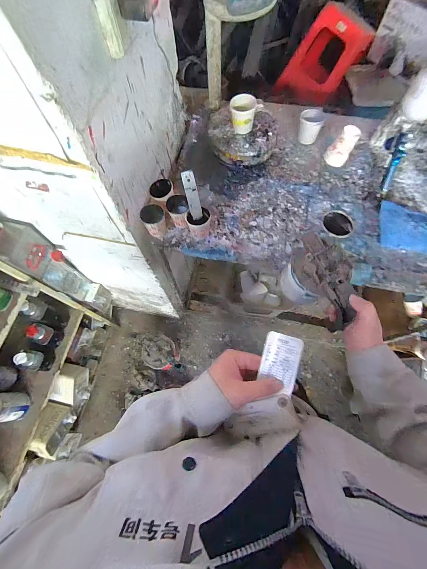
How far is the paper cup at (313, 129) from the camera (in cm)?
84.1
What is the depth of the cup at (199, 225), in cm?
73.3
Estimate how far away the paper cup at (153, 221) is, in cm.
73.9
